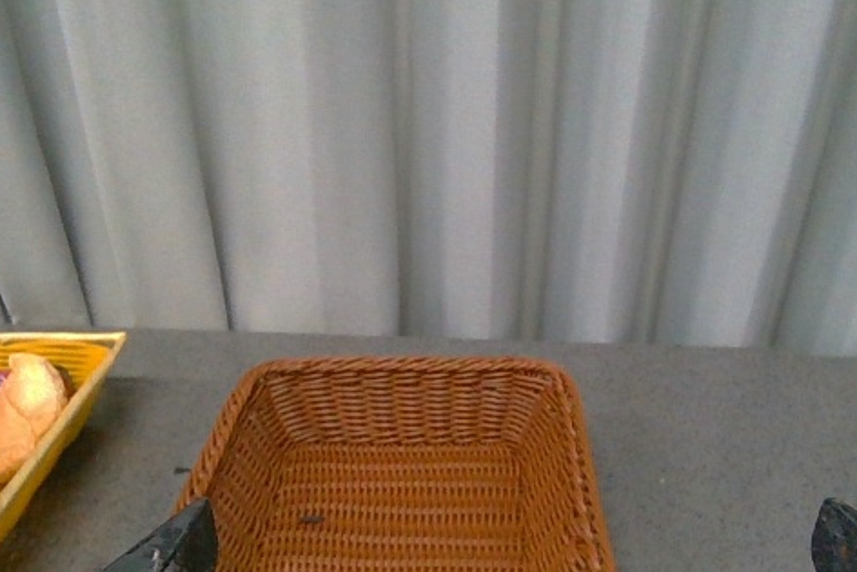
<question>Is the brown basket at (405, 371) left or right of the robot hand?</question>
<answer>The brown basket at (405, 371)? left.</answer>
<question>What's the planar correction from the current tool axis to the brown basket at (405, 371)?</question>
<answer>Shift 0.036 meters left and 0.208 meters down.</answer>
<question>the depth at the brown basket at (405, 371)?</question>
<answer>It's about 0.535 meters away.</answer>
